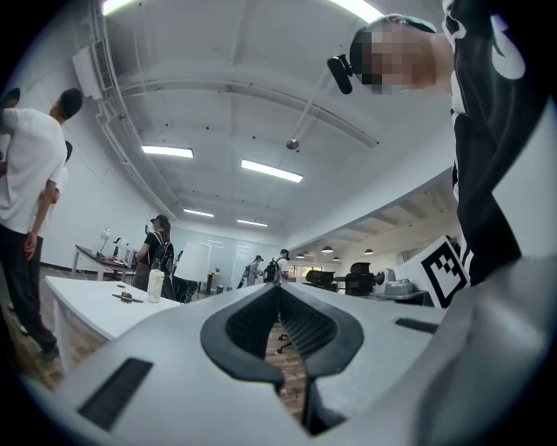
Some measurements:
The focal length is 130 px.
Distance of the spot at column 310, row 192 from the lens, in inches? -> I'd estimate 163.8 in.
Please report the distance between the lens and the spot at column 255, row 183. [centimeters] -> 392.5 cm or so.
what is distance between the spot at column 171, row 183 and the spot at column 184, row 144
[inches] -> About 88.0 in apart.
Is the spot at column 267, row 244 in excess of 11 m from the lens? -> no
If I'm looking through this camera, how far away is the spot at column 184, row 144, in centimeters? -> 247.9 cm.
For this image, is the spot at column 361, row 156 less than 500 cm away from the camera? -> yes
